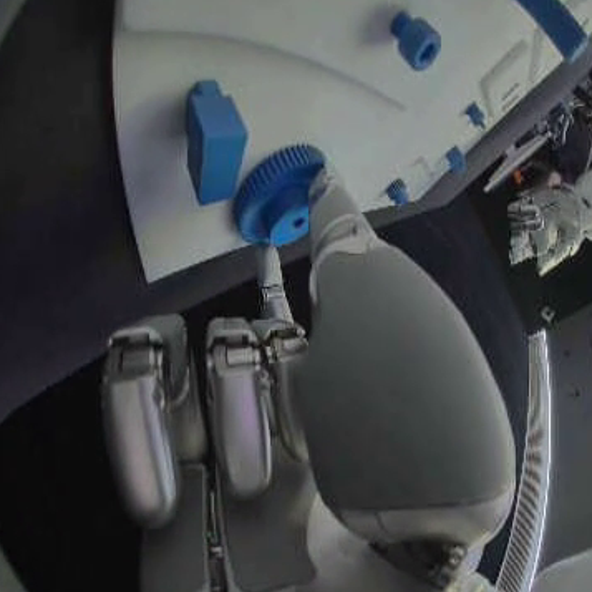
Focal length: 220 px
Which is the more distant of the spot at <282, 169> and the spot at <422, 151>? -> The spot at <422, 151>
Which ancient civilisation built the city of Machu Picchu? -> Machu Picchu was built by the Inca.
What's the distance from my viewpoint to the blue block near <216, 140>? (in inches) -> Approximately 1.9 in
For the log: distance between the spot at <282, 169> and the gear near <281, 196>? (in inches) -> Approximately 0.5 in
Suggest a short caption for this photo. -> Robot hand gripping a blue gear
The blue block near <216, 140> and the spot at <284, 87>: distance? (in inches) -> Approximately 1.5 in
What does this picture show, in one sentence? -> It shows a mechanical hand pinching a blue gear beside a white surface with other blue parts on it.
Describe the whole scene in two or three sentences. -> A grey robotic hand holds a blue toothed gear between its thumb and a finger at the edge of a white surface. Other blue parts, including a rectangular block and several smaller pieces, are spread across the surface. The surroundings are dark, with another metallic mechanical hand visible at the right.
